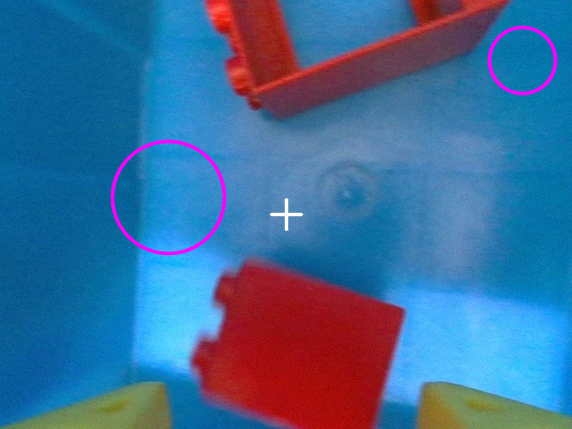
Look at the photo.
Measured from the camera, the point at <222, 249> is 5.5 inches away.
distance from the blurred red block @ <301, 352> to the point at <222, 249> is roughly 1.8 inches
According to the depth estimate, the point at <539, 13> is 4.8 inches from the camera.
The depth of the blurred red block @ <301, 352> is 4.2 inches.
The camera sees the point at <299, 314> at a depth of 4.2 inches.
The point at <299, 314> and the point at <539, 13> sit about 4.0 inches from each other.
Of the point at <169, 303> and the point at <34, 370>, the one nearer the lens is the point at <34, 370>.
